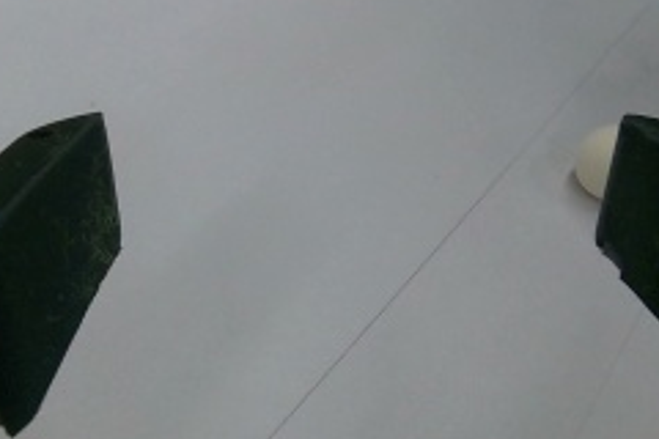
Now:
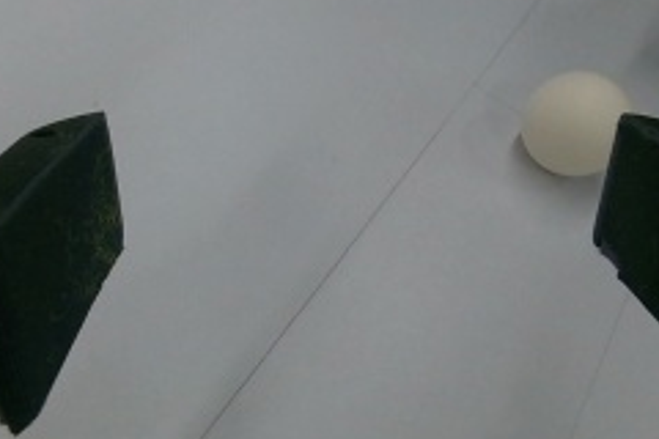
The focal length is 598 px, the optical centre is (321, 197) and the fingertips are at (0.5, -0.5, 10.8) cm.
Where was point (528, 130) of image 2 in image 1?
[580, 166]
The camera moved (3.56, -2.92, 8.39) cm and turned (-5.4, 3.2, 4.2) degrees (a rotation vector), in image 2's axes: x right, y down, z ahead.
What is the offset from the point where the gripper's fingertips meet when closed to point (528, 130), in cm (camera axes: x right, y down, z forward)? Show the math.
Same point in image 1: (580, 166)
Lens distortion: small
Without the rotation = (580, 166) rotated by (5.4, -3.2, -4.2) degrees = (539, 93)
Parallax in y = 93 - 130 = -37 px
Pixels from centre = 93 - 197 = -104 px
Depth = (focal length × move down - pixels from centre × move ahead) / parallax = (598 × (-2.92) - (-104) × 8.39) / (-37) = (-1746.16 - (-872.56)) / (-37) = -873.6 / (-37) = 23.6 cm
Right of the camera = (x - centre x) × depth / focal length = (528 - 321) × 23.6 / 598 = 8.2 cm
Down from the camera = (y - centre y) × depth / focal length = (130 - 197) × 23.6 / 598 = -2.6 cm
From the fingertips = (right, down, depth) - fingertips = (8.2, -2.6, 23.6) - (0.5, -0.5, 10.8) = (7.7, -2.1, 12.8) cm
Is that point where the fingertips would close? no
